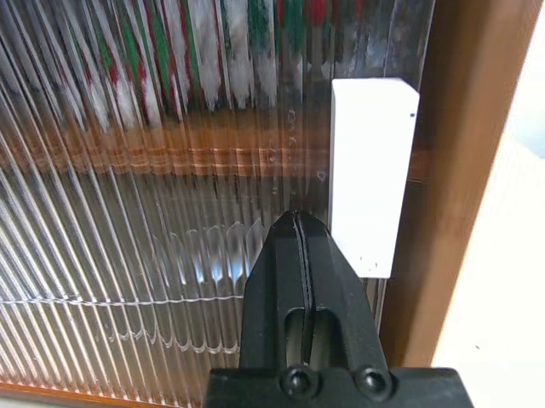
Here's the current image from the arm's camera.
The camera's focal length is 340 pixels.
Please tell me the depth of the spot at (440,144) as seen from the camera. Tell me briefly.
Measured from the camera, the spot at (440,144) is 0.090 m away.
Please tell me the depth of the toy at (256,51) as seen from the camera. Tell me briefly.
Measured from the camera, the toy at (256,51) is 0.085 m away.
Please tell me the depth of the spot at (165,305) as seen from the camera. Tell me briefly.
Measured from the camera, the spot at (165,305) is 0.136 m away.
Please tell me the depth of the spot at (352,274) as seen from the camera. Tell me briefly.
Measured from the camera, the spot at (352,274) is 0.075 m away.
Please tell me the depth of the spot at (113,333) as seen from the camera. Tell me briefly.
Measured from the camera, the spot at (113,333) is 0.150 m away.
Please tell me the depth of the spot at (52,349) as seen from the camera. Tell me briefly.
Measured from the camera, the spot at (52,349) is 0.162 m away.
